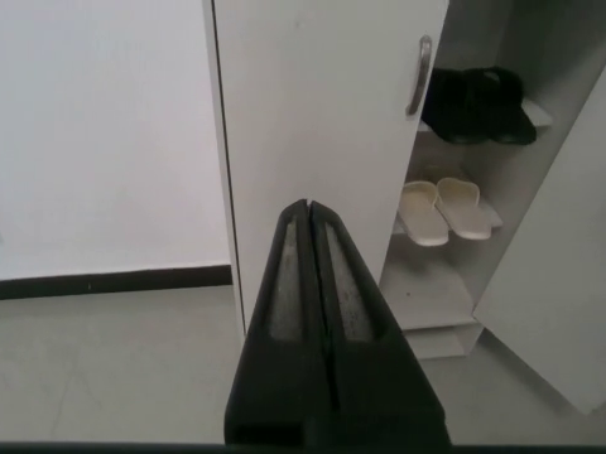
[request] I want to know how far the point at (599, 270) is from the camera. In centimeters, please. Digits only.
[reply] 71.6
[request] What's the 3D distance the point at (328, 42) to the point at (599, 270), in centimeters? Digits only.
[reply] 58.6
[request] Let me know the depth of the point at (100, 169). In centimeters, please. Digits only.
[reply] 91.8
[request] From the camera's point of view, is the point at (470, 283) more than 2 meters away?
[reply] no
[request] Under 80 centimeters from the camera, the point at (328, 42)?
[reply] yes
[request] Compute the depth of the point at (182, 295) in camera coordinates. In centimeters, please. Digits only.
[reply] 117.4
